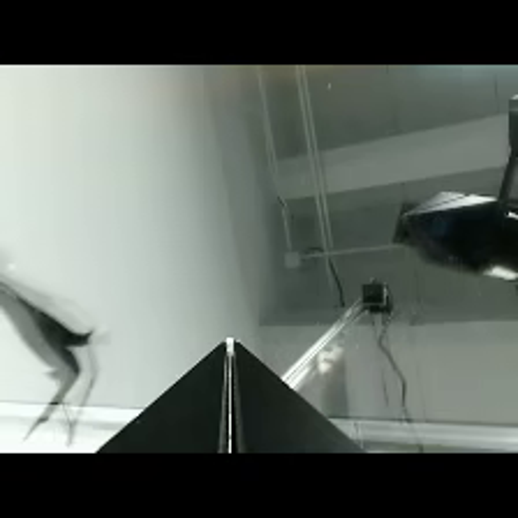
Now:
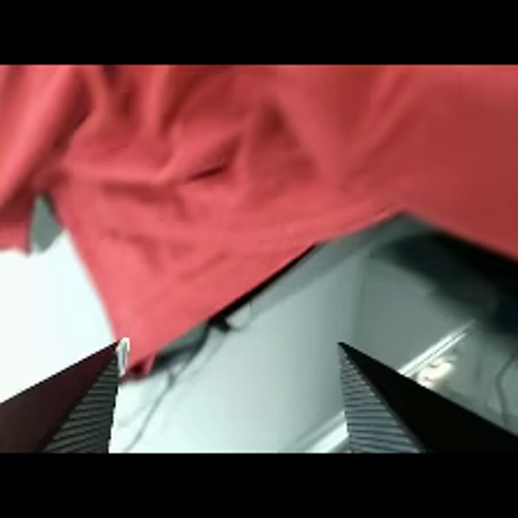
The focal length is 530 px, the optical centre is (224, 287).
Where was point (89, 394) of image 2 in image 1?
on the gripper
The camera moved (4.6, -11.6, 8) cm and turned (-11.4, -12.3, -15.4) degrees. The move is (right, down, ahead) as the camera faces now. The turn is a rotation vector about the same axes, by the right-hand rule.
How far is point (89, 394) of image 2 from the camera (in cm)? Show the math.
Same point in image 1: it moves with the camera, so can't triangulate
Estimated depth ≈ 16.3 cm
